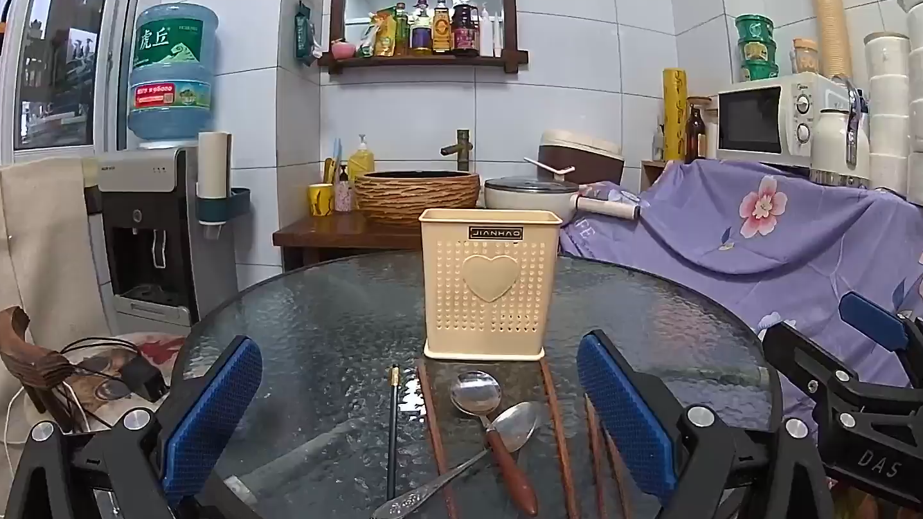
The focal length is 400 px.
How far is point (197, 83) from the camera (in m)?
0.908
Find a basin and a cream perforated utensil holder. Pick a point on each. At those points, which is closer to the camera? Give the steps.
Basin: pixel (417, 186), depth ≈ 105.2 cm
Cream perforated utensil holder: pixel (488, 285), depth ≈ 39.2 cm
Depths: 39.2 < 105.2
Closer to the camera: cream perforated utensil holder
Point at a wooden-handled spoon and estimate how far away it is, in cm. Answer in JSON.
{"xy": [512, 474], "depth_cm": 22.1}
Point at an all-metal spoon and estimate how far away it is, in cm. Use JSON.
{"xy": [459, 464], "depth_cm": 25.4}
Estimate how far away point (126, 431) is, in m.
0.060
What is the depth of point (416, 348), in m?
0.445
